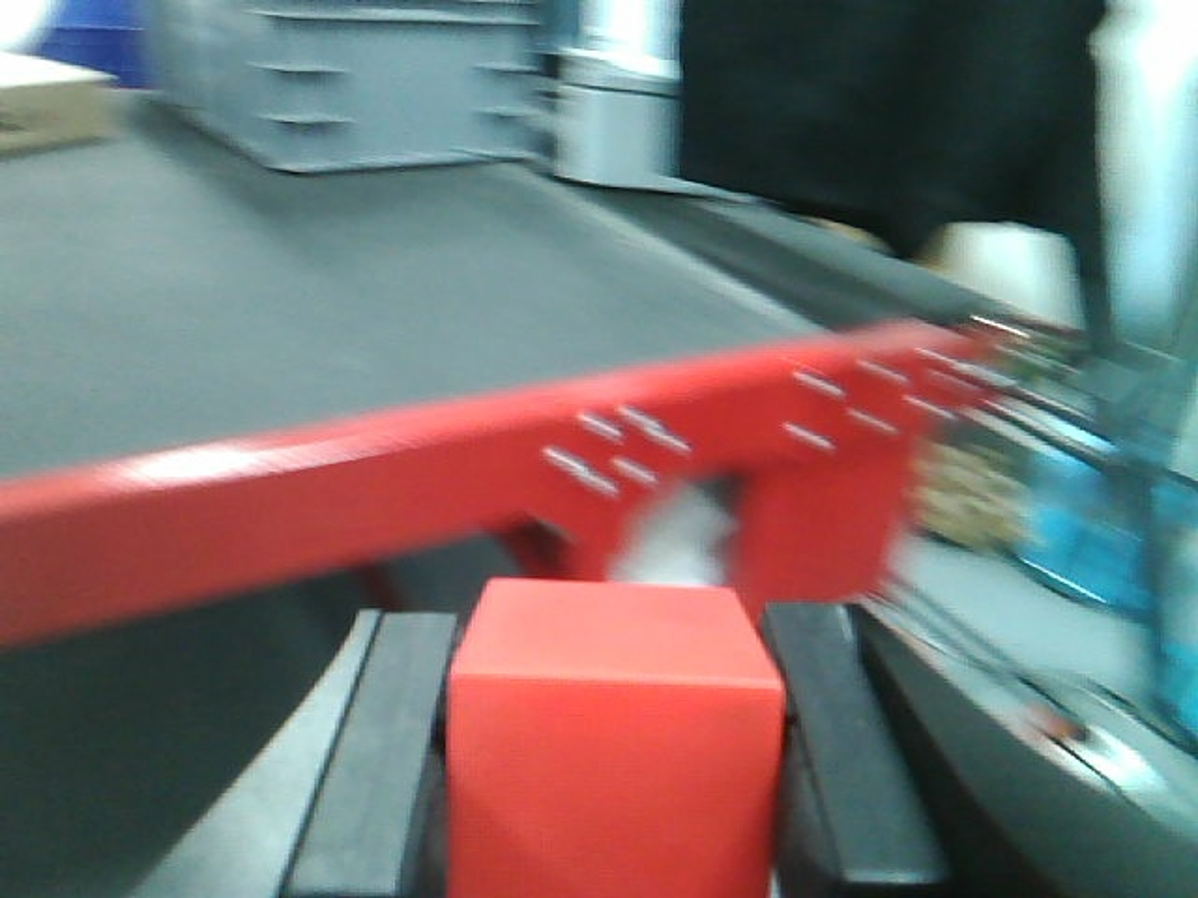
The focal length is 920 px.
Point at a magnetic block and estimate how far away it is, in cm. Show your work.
Location: (618, 709)
Edges: (448, 738), (781, 738)
Size in pixels = 781 - 448 = 333 px
True size ≈ 3.2 cm
Depth = focal length × true size / size in pixels = 920 × 3.2 / 333 = 8.8 cm
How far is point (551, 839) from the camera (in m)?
0.092
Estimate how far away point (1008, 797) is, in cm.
7.1
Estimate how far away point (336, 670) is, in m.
0.096
